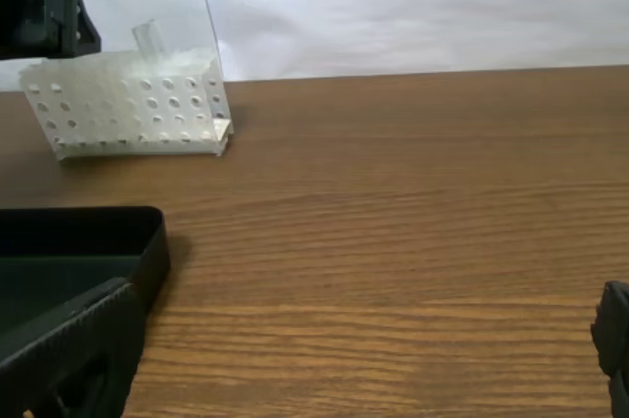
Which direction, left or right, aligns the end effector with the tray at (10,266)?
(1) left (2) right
1
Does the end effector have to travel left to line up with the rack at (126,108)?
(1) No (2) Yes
2
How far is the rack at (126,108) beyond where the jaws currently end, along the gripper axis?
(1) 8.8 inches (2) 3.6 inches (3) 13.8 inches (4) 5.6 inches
3
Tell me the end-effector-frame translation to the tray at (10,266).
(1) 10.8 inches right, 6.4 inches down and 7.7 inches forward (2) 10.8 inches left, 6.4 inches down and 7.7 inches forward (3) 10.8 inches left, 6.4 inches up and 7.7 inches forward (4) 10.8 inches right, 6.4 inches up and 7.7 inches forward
2
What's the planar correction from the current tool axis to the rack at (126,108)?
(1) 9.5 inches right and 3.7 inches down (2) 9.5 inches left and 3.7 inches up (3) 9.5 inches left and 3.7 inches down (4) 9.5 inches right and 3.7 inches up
3
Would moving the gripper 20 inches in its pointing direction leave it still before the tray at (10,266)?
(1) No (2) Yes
1
